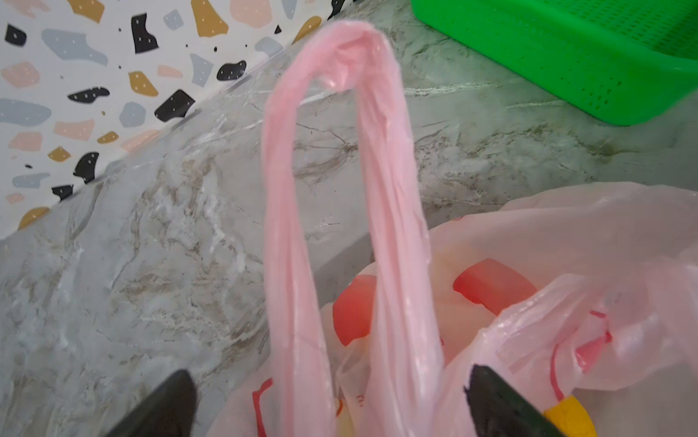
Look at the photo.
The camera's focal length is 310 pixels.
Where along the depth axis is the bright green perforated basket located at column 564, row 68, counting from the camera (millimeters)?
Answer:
296 mm.
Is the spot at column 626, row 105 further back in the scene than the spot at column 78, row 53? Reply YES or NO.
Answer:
NO.
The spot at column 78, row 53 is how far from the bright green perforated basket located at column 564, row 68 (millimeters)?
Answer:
525 mm.
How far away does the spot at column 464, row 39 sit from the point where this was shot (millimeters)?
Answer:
377 mm.
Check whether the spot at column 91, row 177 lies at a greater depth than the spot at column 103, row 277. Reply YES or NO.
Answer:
YES.
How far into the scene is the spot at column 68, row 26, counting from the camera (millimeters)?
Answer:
323 mm.
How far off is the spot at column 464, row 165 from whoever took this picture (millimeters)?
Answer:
327 mm.
